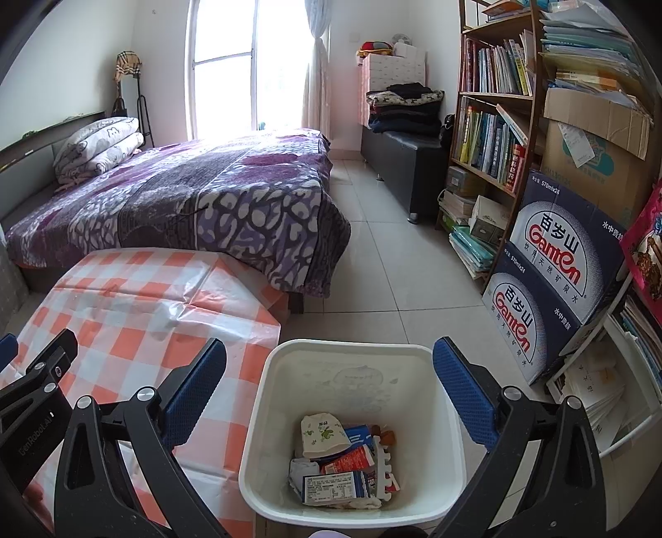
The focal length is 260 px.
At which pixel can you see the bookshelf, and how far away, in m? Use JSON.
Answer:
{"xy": [497, 123], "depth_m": 0.657}

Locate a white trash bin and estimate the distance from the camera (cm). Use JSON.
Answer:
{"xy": [352, 356], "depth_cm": 31.6}

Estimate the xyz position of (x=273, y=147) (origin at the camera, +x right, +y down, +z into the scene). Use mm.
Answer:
(-233, -498, 934)

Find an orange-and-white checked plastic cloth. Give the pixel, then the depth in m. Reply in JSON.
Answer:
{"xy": [137, 297], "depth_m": 0.344}

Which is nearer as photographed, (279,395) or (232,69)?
(279,395)

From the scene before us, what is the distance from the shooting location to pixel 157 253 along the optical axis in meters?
0.469

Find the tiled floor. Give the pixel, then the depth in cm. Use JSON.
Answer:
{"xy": [393, 268], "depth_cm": 90.4}

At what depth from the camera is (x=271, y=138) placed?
1.198 m

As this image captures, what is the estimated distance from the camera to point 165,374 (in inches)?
9.94

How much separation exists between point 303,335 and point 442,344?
22.88 inches

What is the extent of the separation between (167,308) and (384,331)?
53.1 centimetres

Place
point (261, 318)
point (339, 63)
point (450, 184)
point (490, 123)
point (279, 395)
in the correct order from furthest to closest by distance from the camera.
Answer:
point (339, 63)
point (450, 184)
point (490, 123)
point (261, 318)
point (279, 395)

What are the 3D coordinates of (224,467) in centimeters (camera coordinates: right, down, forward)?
(-10.4, 19.3, 17.7)

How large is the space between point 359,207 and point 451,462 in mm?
1272

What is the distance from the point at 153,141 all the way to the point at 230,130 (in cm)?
92.5

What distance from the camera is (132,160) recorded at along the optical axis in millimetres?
1262

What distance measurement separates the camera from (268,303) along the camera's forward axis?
552 mm

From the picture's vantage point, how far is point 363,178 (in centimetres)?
181.5

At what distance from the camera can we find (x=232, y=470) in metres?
0.177

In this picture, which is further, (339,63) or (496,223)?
(339,63)

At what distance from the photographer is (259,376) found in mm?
278
